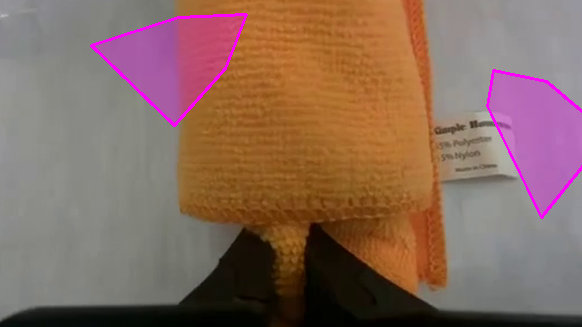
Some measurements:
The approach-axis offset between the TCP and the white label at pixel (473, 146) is 18 mm.
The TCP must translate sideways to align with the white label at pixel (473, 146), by 62 mm right.
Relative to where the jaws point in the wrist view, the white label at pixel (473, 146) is 21 mm up.
